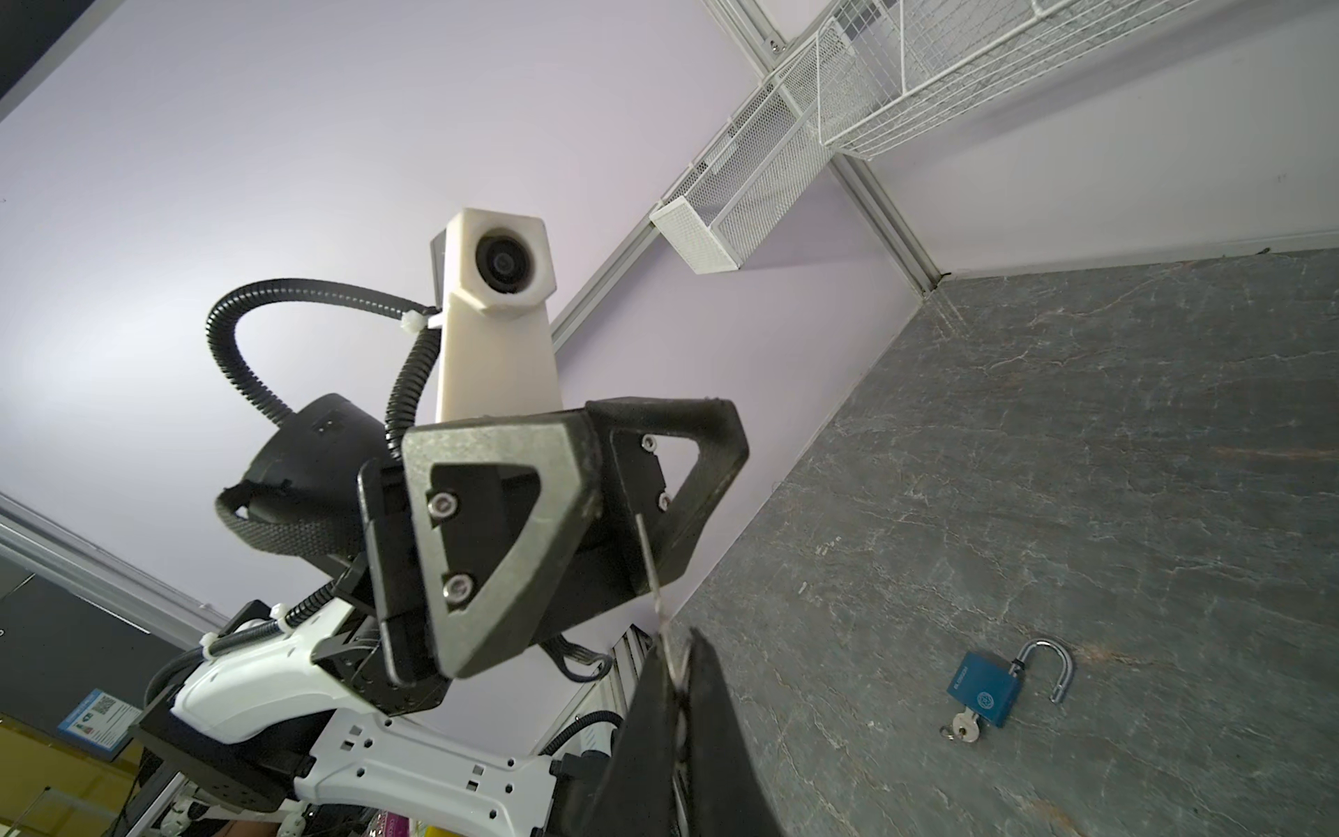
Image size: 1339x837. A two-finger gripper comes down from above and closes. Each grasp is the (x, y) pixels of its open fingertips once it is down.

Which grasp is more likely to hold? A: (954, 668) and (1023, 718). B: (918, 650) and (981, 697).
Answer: A

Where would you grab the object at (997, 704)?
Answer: [[952, 665], [1029, 714]]

